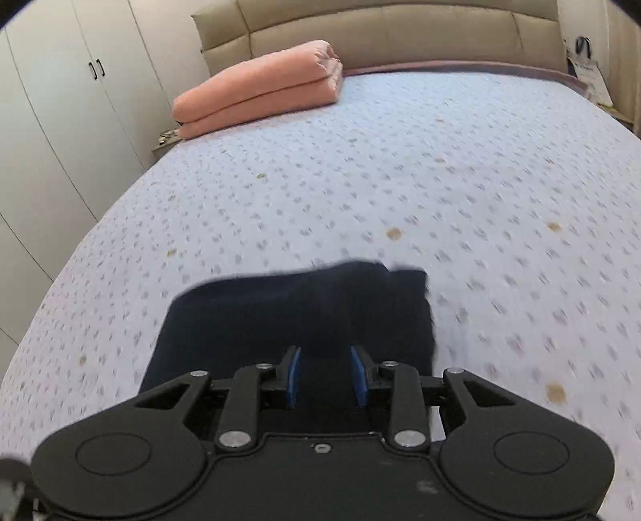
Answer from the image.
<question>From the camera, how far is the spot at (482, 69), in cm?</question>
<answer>91.0</answer>
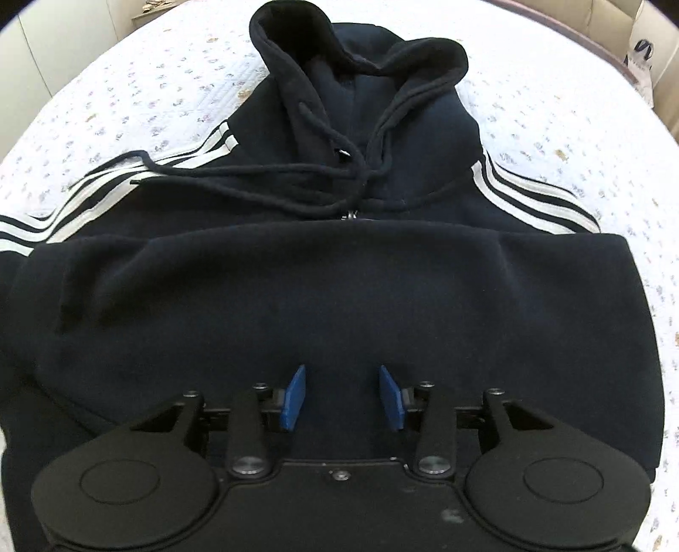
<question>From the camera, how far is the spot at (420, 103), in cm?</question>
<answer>23.6</answer>
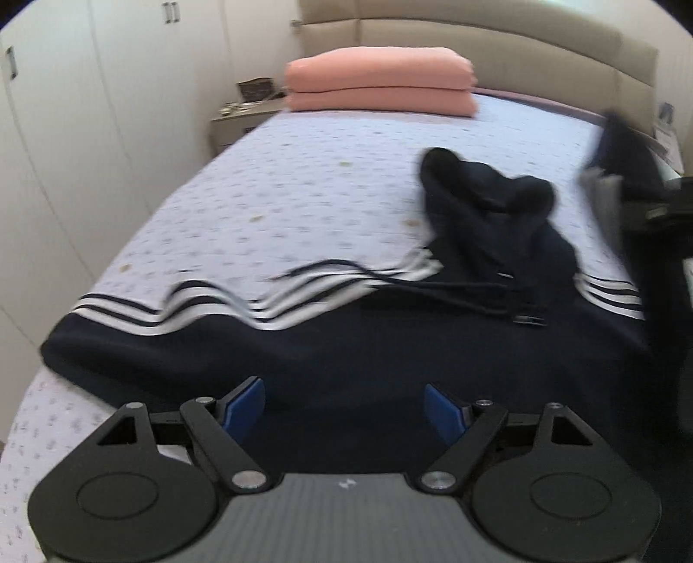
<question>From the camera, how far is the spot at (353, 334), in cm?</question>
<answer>28.8</answer>
